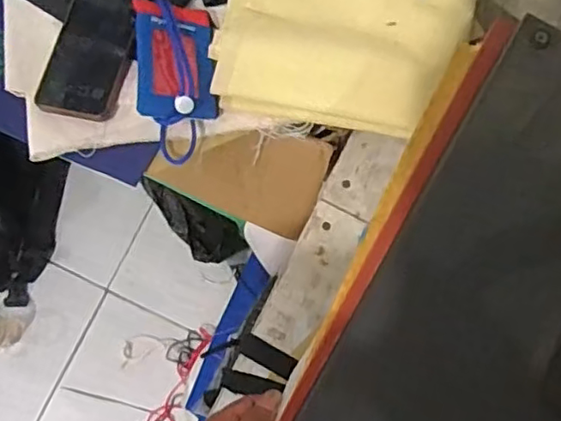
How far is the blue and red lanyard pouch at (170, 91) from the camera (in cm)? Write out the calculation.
Edge pixels: (167, 1), (173, 164)
Actual span: about 15.9 cm
Apparent span = sqrt((173 - 167)^2 + (164 - 1)^2) = 163 px
Focal length: about 610 px
Depth = focal length * actual span / apparent span = 610 * 15.9 / 163 = 59.5 cm
